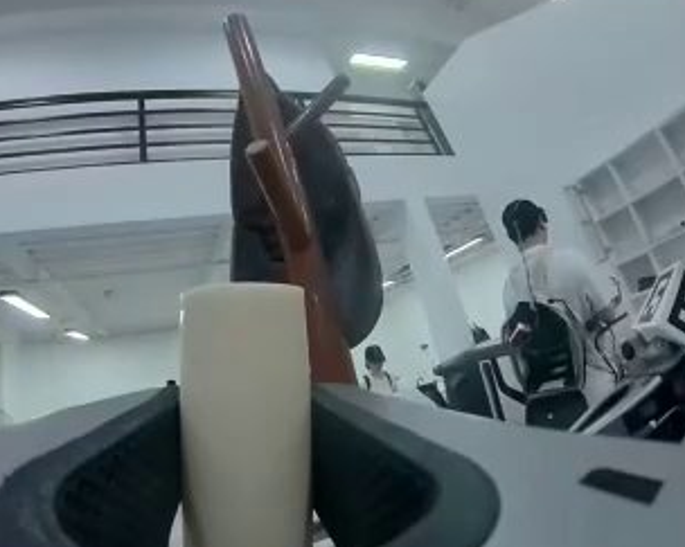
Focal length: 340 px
depth to the surface at (57, 75) = 203cm.
sensor-to-surface at (474, 129) distance = 330cm.
shallower of the surface at (25, 305) and the surface at (294, 52) = The surface at (25, 305).
farther of the surface at (147, 370) and the surface at (469, 370) = The surface at (147, 370).
measured distance the surface at (25, 305) to the surface at (469, 370) = 403cm.
the surface at (294, 52) to the surface at (57, 75) straight line = 266cm.
